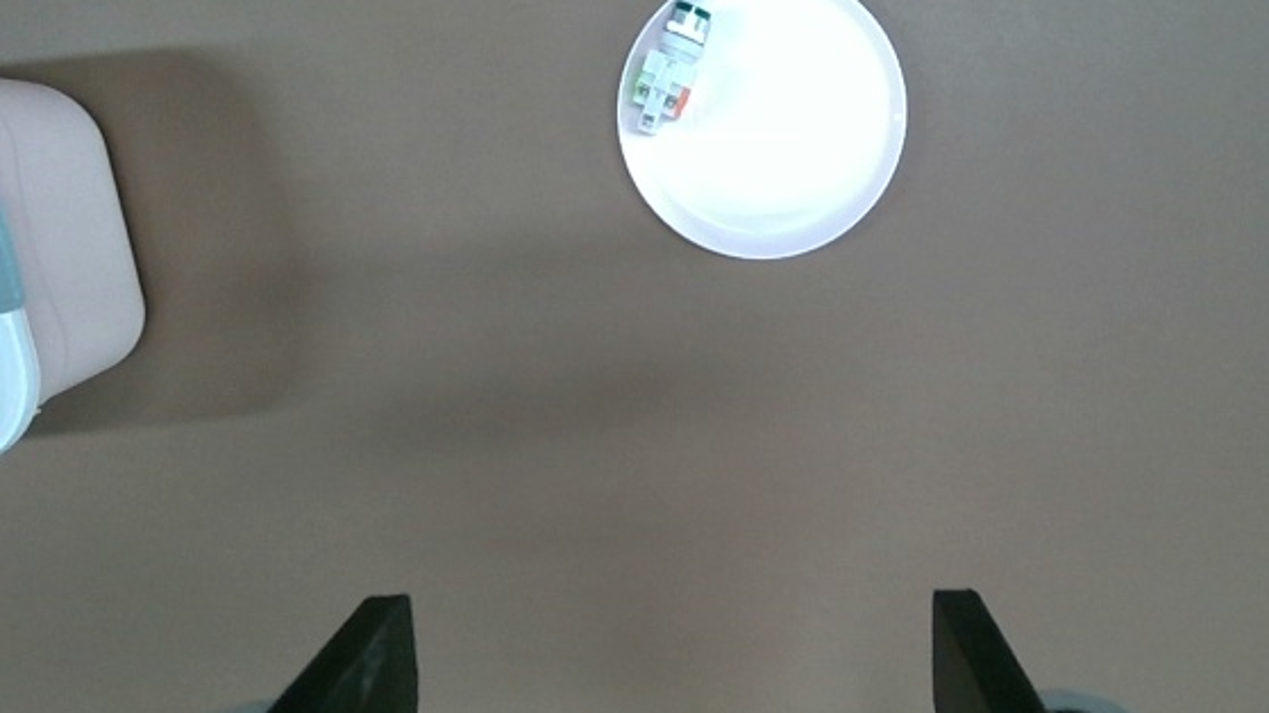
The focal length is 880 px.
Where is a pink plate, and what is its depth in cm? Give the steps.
Pixel: (795, 151)
Opposite edges: (618, 113), (906, 113)
Span in pixels = 906 - 618 = 288 px
Physical span: about 18.6 cm
Distance from the camera = focal length * physical span / span in pixels = 880 * 18.6 / 288 = 56.8 cm
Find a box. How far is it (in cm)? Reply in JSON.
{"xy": [57, 253], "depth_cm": 51.4}
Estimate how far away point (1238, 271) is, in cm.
59.2
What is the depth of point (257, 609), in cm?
66.1
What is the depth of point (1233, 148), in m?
0.576
